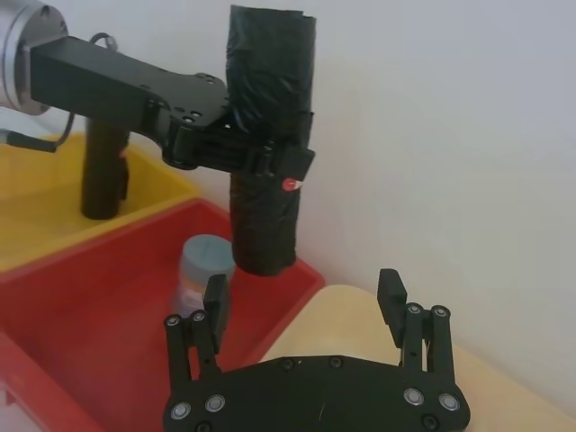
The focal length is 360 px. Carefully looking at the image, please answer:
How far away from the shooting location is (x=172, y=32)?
401 millimetres

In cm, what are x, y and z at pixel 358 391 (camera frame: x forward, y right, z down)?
(10.3, 2.0, 5.2)

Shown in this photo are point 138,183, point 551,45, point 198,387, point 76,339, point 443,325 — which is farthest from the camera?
point 138,183

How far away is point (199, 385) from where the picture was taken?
0.359 ft

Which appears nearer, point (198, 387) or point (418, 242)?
point (198, 387)

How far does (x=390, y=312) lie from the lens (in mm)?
154

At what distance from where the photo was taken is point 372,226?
1.191ft

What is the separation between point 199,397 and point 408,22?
0.311 meters

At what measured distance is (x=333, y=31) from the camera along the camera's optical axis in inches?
12.68

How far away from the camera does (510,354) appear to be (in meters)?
0.335

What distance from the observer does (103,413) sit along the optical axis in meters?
0.258

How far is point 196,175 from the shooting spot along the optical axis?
451 mm

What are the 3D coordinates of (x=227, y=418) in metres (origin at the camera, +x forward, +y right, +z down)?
(0.098, -0.017, 0.056)

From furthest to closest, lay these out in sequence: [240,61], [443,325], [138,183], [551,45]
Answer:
[138,183]
[551,45]
[240,61]
[443,325]

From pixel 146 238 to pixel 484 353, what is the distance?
0.352 m

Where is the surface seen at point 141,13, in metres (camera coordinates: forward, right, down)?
(0.411, -0.174, -0.238)

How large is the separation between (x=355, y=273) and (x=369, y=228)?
0.182ft

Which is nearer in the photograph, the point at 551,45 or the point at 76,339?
the point at 551,45

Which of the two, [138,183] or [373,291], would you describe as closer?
[373,291]

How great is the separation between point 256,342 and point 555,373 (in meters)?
0.279

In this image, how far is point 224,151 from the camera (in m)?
0.177

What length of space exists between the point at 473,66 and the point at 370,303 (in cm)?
22.8

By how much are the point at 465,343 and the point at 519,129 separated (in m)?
0.211
